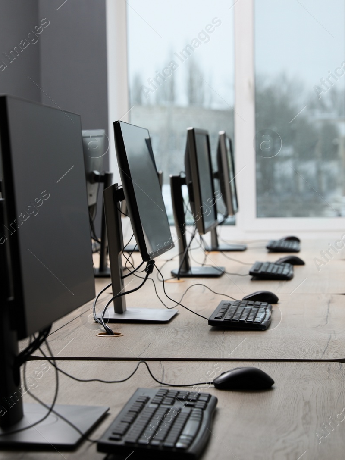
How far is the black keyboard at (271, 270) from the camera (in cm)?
238.1
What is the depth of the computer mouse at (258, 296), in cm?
187.4
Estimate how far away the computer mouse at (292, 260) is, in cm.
272.1
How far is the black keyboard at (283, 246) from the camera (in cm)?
318.6
